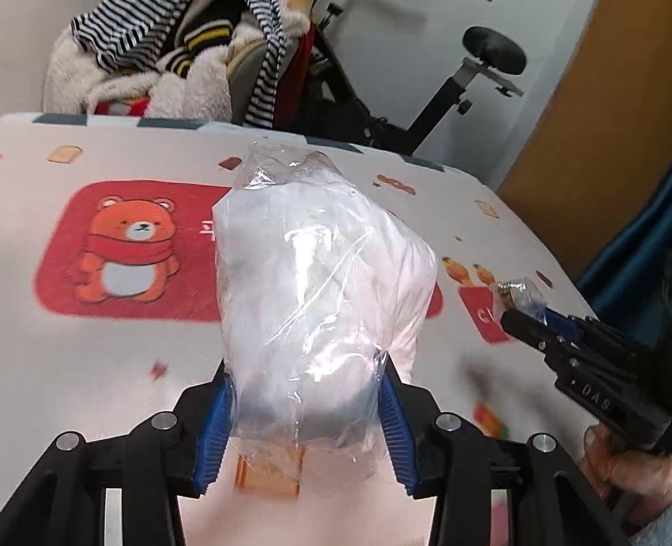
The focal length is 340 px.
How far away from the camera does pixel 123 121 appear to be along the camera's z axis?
395mm

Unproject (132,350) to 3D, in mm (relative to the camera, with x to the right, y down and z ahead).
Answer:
(-135, 53, 193)

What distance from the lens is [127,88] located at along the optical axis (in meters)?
0.553

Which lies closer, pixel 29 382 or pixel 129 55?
pixel 29 382

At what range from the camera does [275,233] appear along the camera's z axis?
125 mm

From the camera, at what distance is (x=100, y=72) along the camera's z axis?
542 millimetres

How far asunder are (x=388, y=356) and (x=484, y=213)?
501mm

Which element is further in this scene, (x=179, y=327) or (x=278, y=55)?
(x=278, y=55)

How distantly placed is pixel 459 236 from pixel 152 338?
392 millimetres

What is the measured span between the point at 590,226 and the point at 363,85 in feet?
3.290

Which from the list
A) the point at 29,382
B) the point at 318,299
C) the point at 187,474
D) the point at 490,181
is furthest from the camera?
the point at 490,181

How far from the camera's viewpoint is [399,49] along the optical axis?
3.526 ft

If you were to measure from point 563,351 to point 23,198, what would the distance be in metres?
0.484

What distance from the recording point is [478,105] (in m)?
1.054

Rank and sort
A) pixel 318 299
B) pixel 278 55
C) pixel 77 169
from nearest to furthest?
pixel 318 299 → pixel 77 169 → pixel 278 55

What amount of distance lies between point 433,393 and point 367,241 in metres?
0.176

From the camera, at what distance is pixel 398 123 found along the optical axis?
122.5 centimetres

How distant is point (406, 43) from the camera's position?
105.0 centimetres

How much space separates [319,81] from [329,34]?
354mm

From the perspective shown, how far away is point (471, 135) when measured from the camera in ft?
3.684

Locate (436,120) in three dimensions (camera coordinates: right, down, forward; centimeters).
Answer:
(31.8, -46.5, 93.6)

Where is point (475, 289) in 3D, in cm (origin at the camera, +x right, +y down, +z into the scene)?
(16.2, 1.9, 37.1)

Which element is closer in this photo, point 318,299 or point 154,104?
point 318,299
